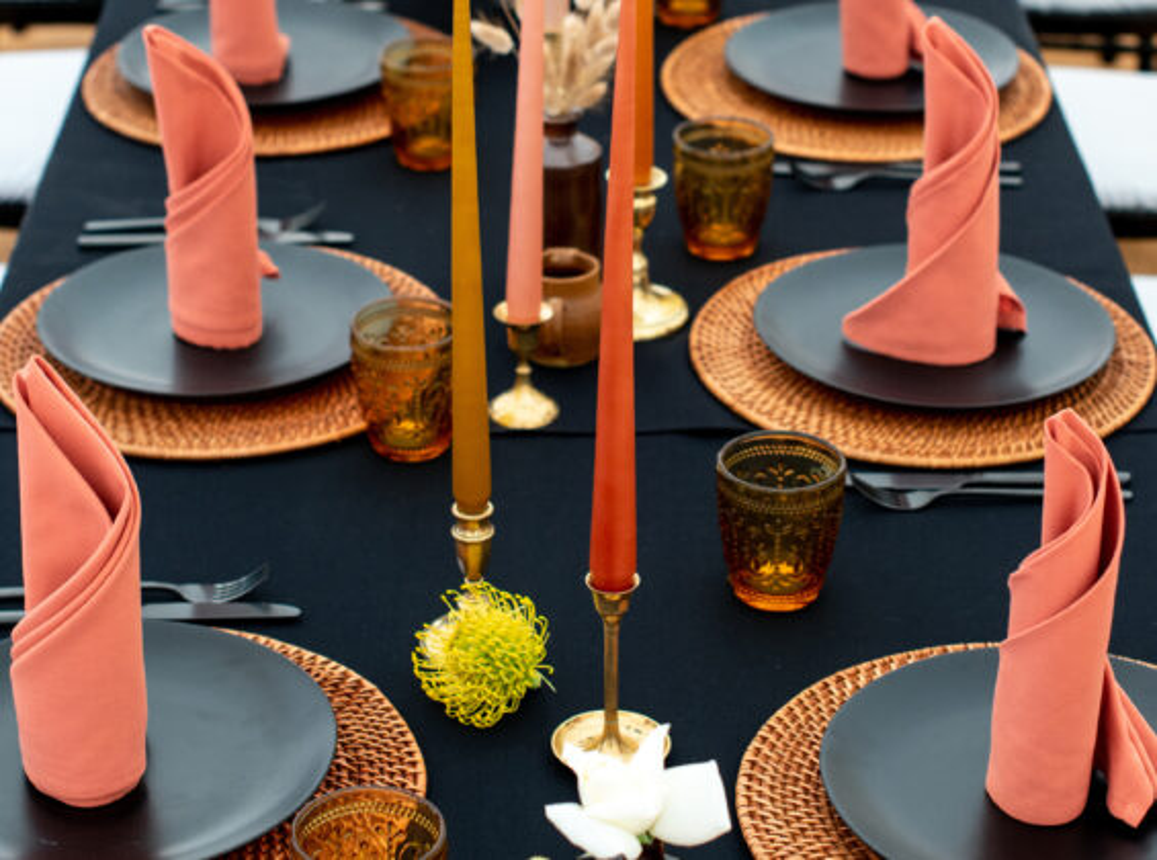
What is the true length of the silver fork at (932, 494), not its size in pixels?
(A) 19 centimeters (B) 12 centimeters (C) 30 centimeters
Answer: (A)
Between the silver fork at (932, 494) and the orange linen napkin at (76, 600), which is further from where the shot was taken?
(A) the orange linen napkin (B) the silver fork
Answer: (B)
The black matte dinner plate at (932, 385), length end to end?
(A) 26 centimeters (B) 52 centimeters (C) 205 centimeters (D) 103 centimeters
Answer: (A)
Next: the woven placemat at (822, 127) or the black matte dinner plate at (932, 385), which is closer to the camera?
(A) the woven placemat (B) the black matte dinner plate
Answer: (B)
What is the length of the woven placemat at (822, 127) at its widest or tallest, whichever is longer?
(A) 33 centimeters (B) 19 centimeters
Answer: (A)
